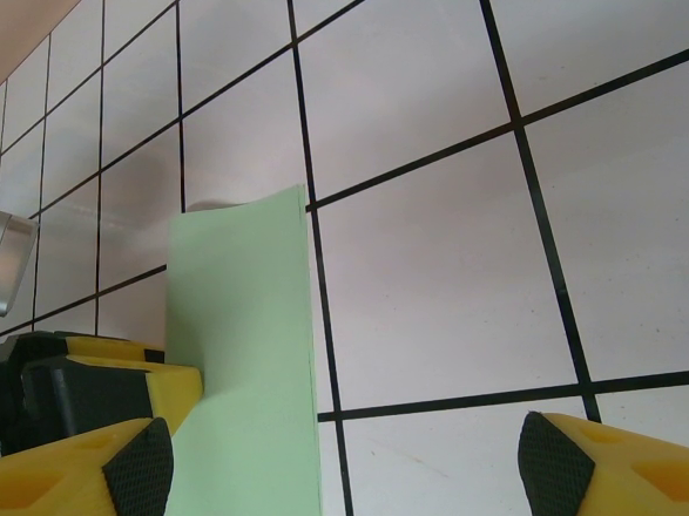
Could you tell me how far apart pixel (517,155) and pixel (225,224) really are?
They're about 160 mm apart.
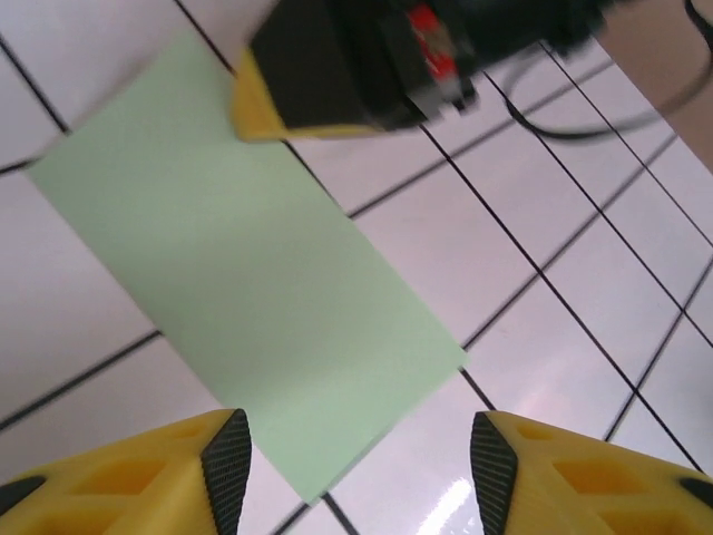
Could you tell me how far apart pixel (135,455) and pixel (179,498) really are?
They're about 14 mm apart.
